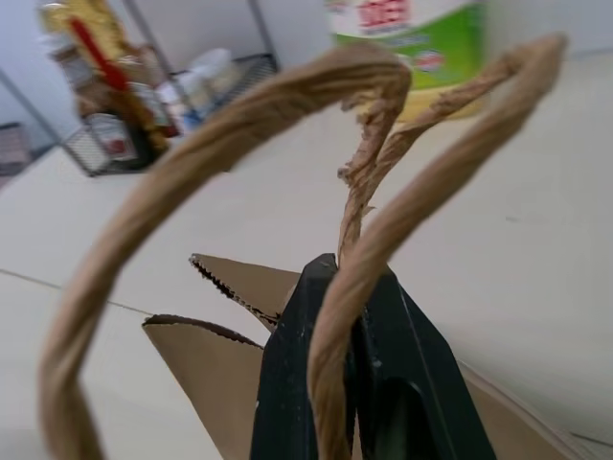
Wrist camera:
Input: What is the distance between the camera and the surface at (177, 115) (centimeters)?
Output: 48.4 cm
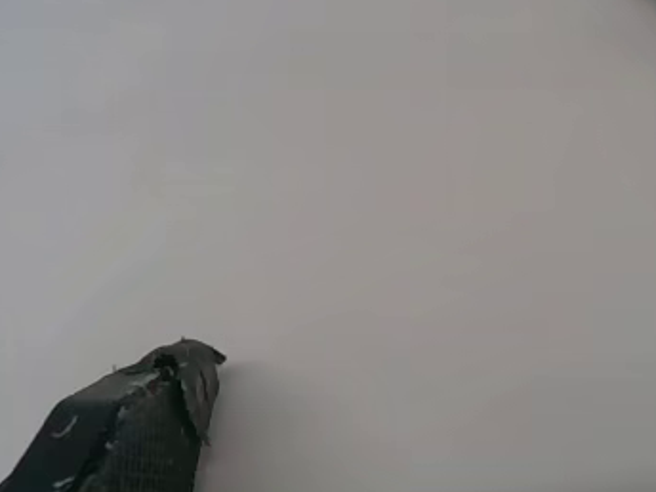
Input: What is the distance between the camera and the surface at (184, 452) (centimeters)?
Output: 9.0 cm
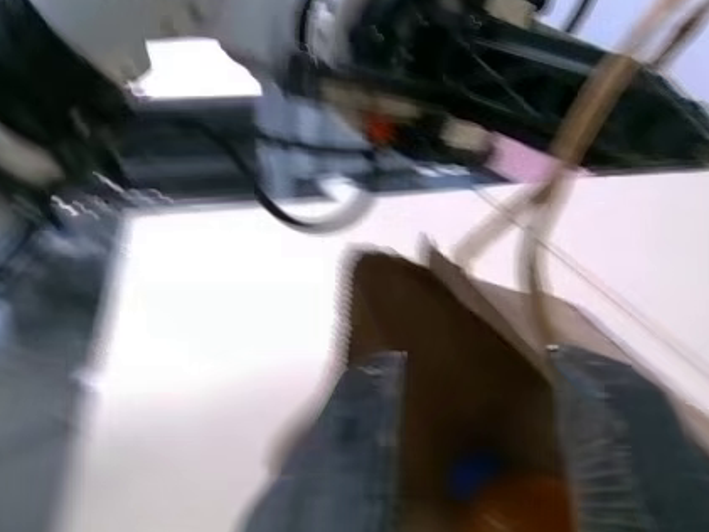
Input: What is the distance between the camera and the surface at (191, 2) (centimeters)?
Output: 24.8 cm
